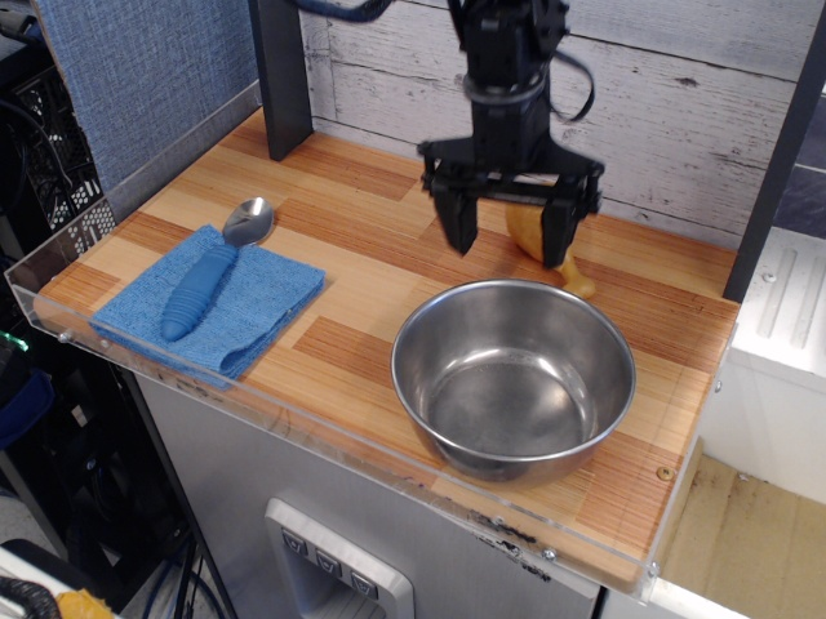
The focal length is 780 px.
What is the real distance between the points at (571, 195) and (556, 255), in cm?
4.0
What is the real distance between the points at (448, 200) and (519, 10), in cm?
11.2
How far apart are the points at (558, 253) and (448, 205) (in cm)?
6.7
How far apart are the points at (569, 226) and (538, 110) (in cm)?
6.3
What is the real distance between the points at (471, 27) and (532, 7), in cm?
3.2
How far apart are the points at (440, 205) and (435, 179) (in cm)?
1.6
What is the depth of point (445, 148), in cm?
43.2
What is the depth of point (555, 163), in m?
0.410
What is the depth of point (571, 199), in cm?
41.1
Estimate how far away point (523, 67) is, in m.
0.370
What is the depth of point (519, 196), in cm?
43.0
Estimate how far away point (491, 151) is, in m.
0.409
